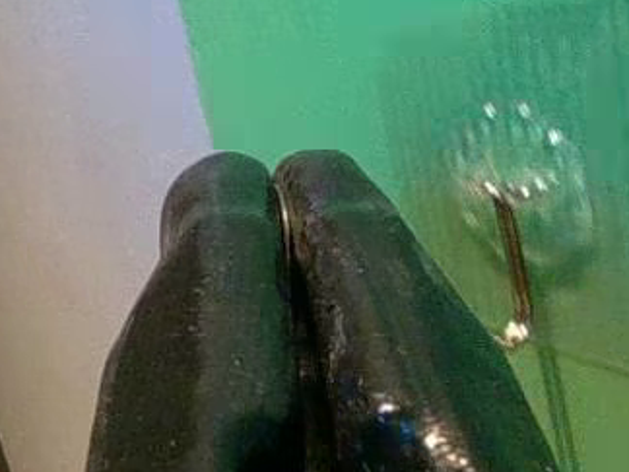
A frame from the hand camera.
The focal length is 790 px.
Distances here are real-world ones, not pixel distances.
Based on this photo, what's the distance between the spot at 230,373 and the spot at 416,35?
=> 10.2 cm.
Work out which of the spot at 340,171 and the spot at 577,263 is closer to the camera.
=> The spot at 340,171.
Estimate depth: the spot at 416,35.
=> 14.8 cm.
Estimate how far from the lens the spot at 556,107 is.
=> 13.4 cm.
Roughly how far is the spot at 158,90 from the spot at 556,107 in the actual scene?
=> 14.6 cm.
